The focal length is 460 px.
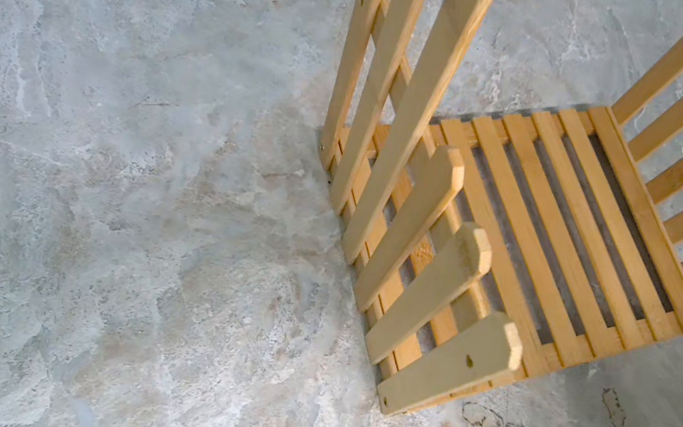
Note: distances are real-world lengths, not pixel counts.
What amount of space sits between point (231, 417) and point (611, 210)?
0.36m

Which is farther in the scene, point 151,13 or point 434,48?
point 151,13

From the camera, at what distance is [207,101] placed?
0.39m

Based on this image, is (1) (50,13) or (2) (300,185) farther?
(1) (50,13)

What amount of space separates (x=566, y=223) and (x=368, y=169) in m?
0.19

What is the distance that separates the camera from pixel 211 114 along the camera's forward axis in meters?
0.38

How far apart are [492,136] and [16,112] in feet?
1.23

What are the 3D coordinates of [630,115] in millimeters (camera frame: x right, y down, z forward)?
(271, -82, 440)

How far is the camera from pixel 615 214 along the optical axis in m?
0.41

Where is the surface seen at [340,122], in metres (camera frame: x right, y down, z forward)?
(0.000, -0.059, 0.348)

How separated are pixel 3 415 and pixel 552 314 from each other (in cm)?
38.1

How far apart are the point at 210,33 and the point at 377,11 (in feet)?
0.66

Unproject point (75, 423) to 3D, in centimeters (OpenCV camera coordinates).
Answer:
(-16.1, 12.0, 26.7)

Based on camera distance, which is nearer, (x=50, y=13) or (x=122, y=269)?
(x=122, y=269)

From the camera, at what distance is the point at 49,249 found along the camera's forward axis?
312 millimetres

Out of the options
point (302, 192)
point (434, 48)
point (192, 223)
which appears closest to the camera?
point (434, 48)

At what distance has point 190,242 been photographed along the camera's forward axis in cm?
33.3

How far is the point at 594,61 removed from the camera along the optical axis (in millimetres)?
514

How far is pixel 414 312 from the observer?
0.784 feet

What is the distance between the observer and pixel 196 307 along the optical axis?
12.31 inches

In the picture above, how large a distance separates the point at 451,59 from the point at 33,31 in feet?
1.14

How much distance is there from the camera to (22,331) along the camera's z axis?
0.28 meters

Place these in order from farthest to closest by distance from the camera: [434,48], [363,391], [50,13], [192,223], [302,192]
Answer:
[50,13], [302,192], [192,223], [363,391], [434,48]
